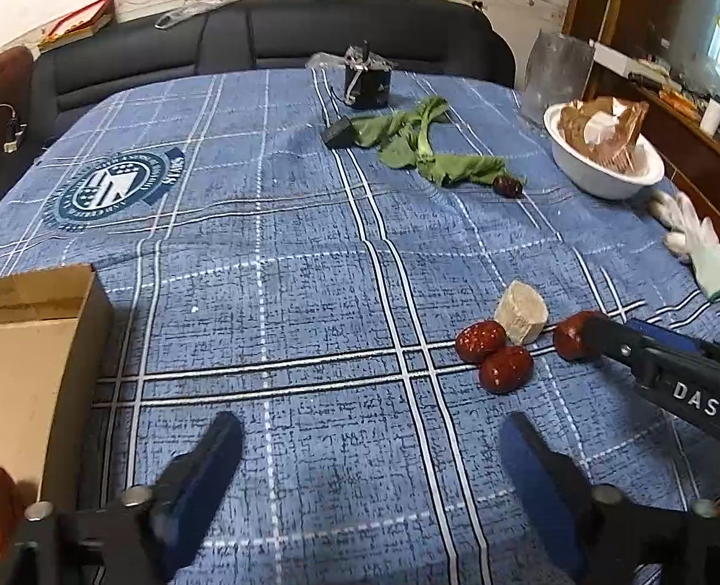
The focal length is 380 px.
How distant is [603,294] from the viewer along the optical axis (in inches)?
9.15

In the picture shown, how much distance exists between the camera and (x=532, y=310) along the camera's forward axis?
201 millimetres

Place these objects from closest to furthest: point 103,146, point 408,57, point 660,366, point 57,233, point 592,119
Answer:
point 660,366, point 57,233, point 592,119, point 103,146, point 408,57

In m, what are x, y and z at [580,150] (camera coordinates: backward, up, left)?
(-0.326, 0.150, -0.225)

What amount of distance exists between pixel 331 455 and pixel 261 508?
40mm

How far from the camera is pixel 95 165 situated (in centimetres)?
32.8

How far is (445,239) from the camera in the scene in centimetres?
26.3

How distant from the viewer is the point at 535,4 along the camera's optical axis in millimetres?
1068

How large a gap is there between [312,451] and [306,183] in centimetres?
21.7

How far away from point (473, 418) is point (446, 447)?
0.069 feet

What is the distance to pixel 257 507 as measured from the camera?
0.455ft

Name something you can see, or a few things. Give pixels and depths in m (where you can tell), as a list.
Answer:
- cardboard tray [65,342]
- black sofa [275,42]: 0.993 m
- round printed emblem [124,187]: 0.296 m

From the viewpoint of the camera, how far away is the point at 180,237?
248 millimetres

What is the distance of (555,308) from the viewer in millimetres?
228

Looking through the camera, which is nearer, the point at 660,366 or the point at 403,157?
the point at 660,366

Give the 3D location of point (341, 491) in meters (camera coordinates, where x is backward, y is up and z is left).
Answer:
(-0.147, -0.085, 0.008)

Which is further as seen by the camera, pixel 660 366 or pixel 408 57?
pixel 408 57

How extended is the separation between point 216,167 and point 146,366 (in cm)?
20.6
